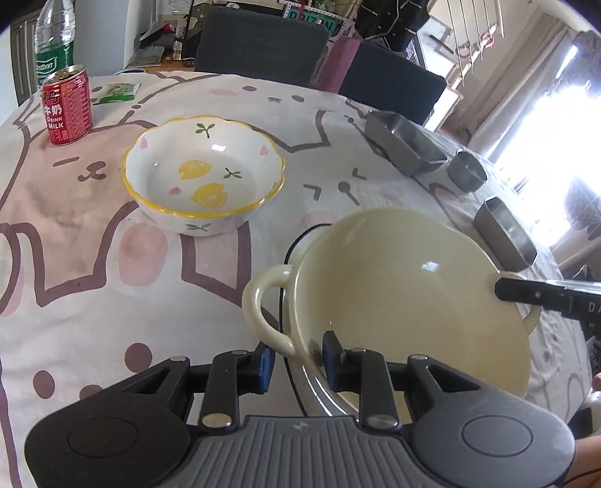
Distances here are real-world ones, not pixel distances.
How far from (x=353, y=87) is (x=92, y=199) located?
39.75 inches

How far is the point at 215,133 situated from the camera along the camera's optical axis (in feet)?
0.894

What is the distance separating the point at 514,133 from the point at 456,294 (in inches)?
120.83

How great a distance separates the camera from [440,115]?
200.8 centimetres

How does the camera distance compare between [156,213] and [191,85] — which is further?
[191,85]

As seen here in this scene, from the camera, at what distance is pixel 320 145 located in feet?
1.213

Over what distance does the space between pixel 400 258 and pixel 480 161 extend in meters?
0.681

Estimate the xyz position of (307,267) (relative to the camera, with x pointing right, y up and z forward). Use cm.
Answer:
(0.5, 0.4, 16.3)

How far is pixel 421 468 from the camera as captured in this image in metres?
0.043

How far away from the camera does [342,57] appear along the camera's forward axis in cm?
137.9

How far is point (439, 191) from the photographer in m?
0.424

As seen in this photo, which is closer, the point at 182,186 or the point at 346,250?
the point at 346,250

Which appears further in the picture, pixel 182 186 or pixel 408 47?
pixel 408 47

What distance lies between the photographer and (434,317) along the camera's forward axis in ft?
0.666

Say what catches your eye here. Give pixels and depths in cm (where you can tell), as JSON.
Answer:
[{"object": "window", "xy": [541, 124]}, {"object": "cream bowl", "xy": [430, 267], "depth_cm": 21.0}]

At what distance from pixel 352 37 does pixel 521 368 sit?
203.6cm

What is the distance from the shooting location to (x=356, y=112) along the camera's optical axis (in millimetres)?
464

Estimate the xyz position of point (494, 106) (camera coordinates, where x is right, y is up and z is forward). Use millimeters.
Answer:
(2060, 1777, 2016)
